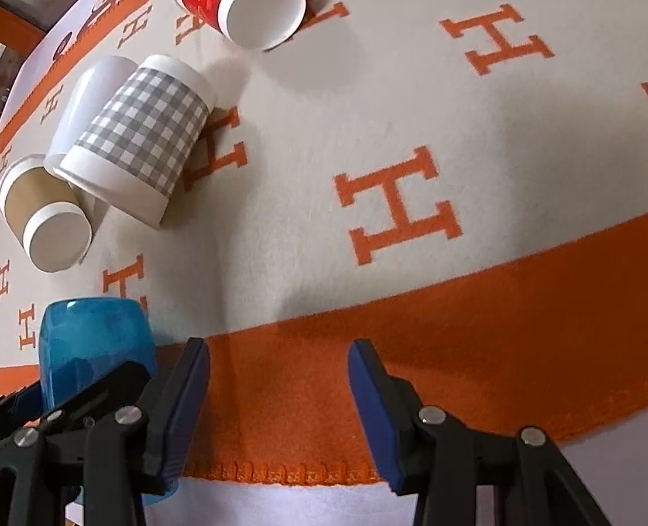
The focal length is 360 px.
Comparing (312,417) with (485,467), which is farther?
(312,417)

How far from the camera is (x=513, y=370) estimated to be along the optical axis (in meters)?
0.118

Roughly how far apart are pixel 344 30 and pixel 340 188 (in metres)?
0.101

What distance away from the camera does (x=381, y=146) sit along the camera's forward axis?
0.506 feet

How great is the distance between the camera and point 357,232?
0.152m

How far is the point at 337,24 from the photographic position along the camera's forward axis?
0.581 feet

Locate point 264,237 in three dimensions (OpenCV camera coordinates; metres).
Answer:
(-0.028, -0.012, 0.169)

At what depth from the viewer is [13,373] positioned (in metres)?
0.257

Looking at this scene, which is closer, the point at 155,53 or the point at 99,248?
the point at 99,248

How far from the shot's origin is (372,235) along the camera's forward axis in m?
0.149

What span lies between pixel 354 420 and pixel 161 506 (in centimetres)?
13.8

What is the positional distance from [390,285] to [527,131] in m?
0.091

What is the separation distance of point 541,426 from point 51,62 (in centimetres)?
72.8

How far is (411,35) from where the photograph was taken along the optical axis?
158mm

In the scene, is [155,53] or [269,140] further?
[155,53]

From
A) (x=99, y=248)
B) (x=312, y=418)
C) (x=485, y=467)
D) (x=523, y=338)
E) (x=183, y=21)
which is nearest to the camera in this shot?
(x=485, y=467)

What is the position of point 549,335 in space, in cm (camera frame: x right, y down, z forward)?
(8.6, 2.7, 11.5)

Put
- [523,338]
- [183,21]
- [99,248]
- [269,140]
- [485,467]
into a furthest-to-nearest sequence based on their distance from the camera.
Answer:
[183,21], [99,248], [269,140], [523,338], [485,467]

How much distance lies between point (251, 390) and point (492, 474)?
115 mm

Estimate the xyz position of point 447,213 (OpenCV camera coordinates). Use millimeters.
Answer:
(50, -20, 139)

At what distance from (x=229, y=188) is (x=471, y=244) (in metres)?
0.123

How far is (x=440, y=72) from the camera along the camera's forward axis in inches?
5.86

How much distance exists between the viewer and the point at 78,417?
100 mm
